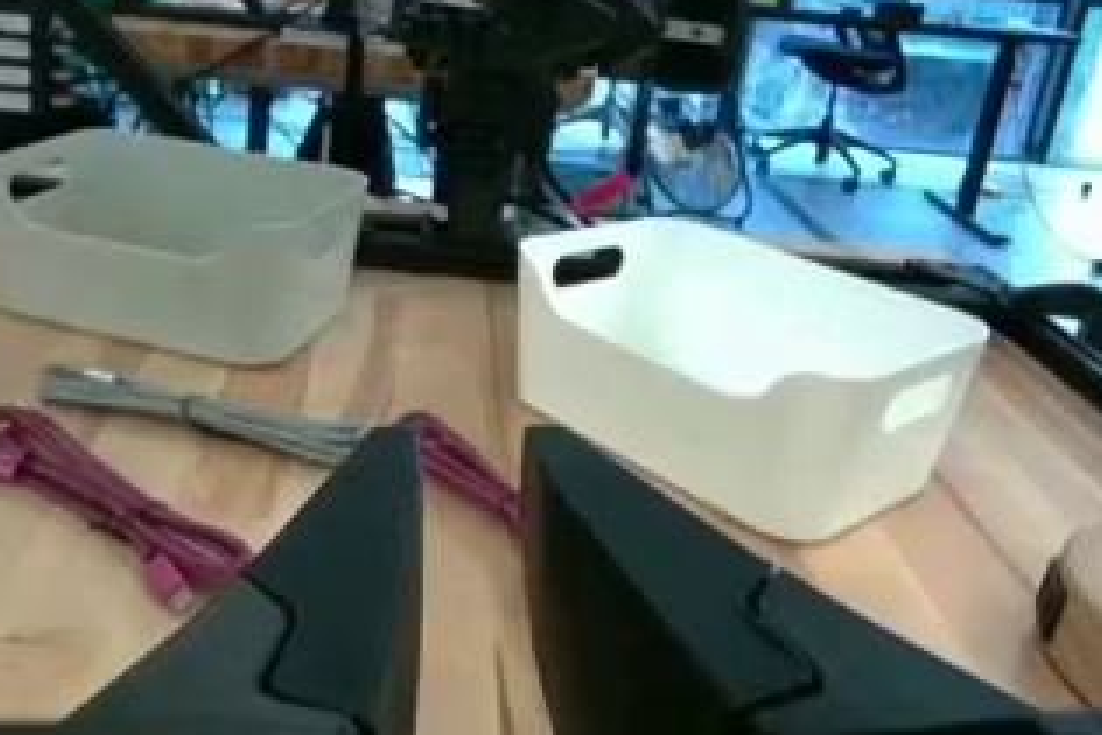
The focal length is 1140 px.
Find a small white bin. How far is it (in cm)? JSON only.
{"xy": [778, 435], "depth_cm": 46.1}
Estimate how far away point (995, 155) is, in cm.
452.5
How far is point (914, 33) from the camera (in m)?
4.367
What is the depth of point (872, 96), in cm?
447.9
